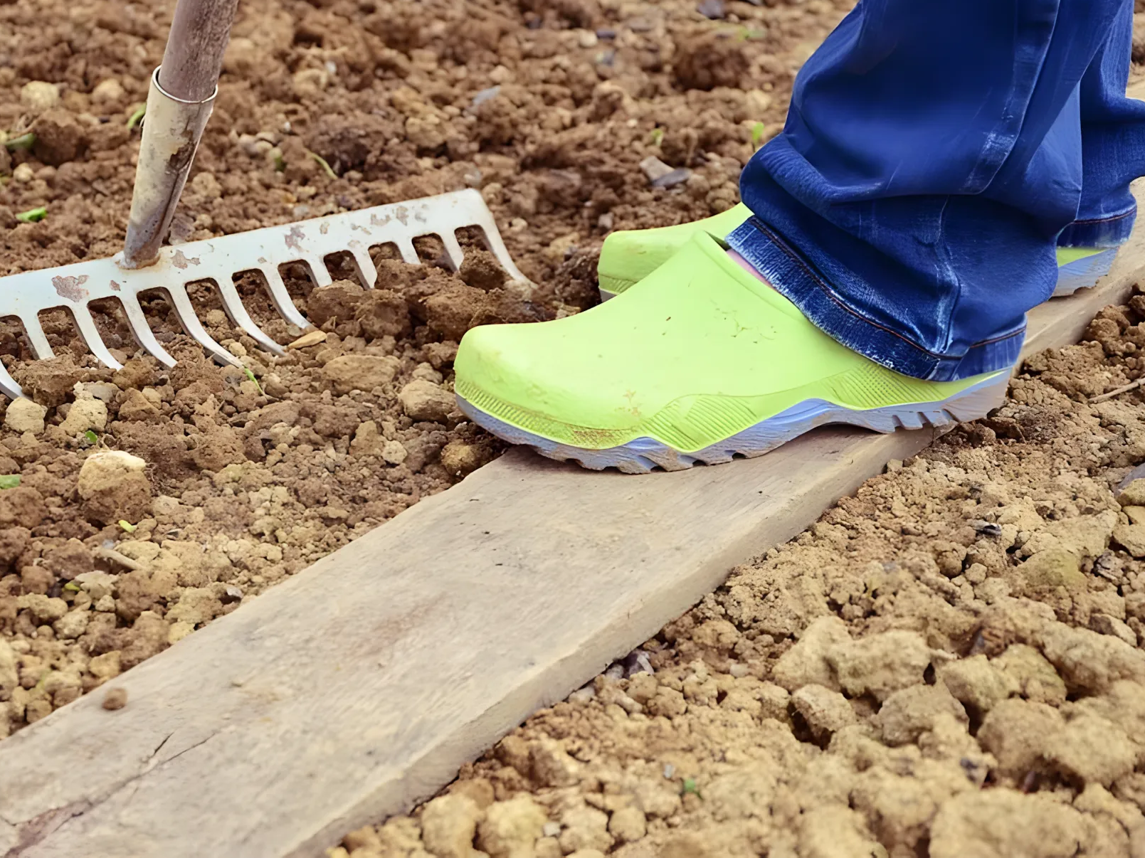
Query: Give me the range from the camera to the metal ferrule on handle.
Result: roughly 95 centimetres
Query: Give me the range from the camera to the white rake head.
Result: roughly 99 centimetres
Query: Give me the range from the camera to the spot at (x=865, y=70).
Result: roughly 85 centimetres
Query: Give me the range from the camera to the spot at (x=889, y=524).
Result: roughly 88 centimetres
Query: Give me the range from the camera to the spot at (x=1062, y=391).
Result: roughly 95 centimetres
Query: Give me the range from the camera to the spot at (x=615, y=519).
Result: roughly 86 centimetres
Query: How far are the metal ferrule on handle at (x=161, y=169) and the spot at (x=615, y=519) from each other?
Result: roughly 29 centimetres
